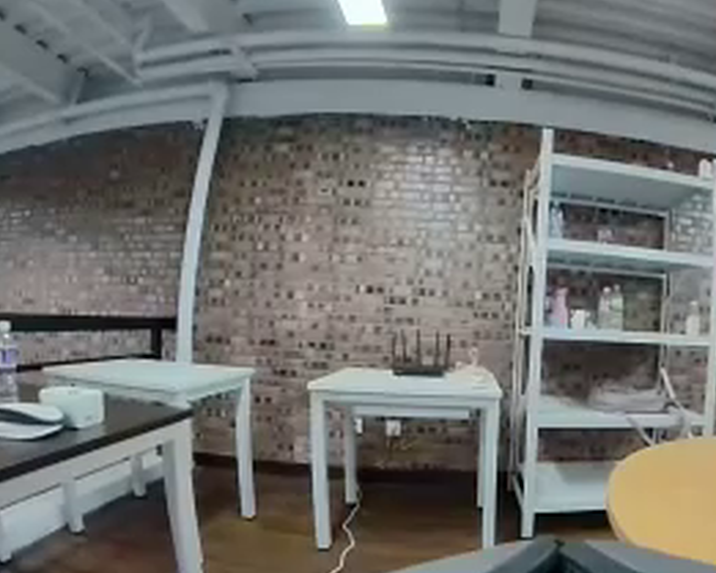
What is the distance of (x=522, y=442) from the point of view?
2246 mm

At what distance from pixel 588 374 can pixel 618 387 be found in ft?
1.59

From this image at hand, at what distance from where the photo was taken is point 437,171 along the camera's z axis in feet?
8.70

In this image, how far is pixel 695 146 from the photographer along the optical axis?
216.8cm

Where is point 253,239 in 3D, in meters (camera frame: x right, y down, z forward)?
(-0.692, -0.306, 2.963)

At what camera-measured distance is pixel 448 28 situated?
2623mm

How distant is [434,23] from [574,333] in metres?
2.24

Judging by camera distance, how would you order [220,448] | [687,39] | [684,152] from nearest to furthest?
[687,39], [684,152], [220,448]

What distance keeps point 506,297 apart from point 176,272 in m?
2.27

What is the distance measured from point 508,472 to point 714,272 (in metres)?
1.71

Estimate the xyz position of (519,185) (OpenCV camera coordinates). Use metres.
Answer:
(0.977, -0.672, 2.493)

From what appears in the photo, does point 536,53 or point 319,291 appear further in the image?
point 319,291

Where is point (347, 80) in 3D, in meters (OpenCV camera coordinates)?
(-0.146, -1.396, 2.881)

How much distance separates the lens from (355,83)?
2.87 metres

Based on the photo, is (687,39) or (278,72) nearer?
(687,39)

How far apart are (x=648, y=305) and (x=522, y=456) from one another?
1280mm

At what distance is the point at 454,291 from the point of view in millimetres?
2544

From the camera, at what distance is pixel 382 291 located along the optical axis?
2674mm

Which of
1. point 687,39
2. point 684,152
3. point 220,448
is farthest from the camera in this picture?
point 220,448

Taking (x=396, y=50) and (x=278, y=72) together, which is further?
(x=278, y=72)

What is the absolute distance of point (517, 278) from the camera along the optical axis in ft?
8.00

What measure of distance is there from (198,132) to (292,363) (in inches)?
71.14

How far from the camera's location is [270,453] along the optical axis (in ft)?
9.19
